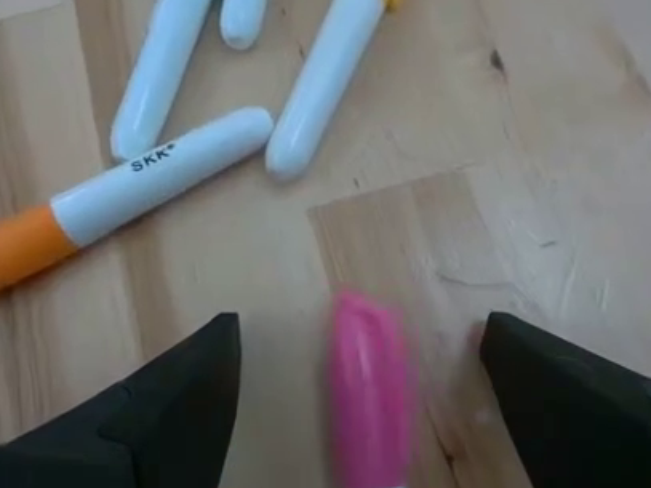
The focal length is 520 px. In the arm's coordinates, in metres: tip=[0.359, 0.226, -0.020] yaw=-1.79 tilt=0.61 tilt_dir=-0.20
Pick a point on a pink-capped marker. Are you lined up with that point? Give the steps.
Pink-capped marker: pixel (368, 384)
Going straight down, the gripper lands at: (366, 330)
Error right in the image ≈ -0.001 m
Error up in the image ≈ -0.010 m
Image right, in the arm's axes = (cos(yaw), sin(yaw)) = (cos(-1.79), sin(-1.79)) = (-0.217, -0.976)
Image up, in the arm's axes = (-sin(yaw), cos(yaw)) = (0.976, -0.217)
Move = error right × image right + error up × image up = -0.001 × (-0.217, -0.976) + (-0.010) × (0.976, -0.217) = (-0.010, 0.003) m
Target = tip + move = (0.359, 0.226) + (-0.010, 0.003) = (0.349, 0.229) m
Length of the move = √((-0.010)² + 0.003²) = 0.010 m
Lined up (within 0.02 m)? 0.010 < 0.02, so yes
